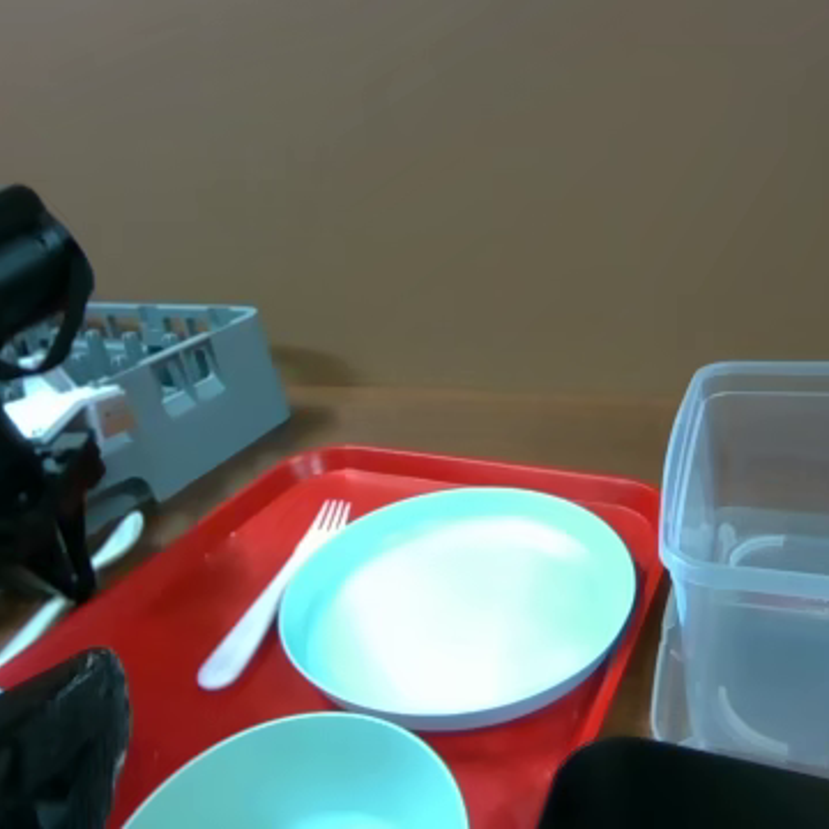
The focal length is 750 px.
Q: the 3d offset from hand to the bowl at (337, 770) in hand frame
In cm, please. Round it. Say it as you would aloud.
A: Six centimetres left, then seventeen centimetres down, then twelve centimetres forward.
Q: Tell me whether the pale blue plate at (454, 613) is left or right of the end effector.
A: Left.
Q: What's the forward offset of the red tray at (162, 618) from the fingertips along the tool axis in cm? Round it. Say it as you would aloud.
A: Twenty-six centimetres.
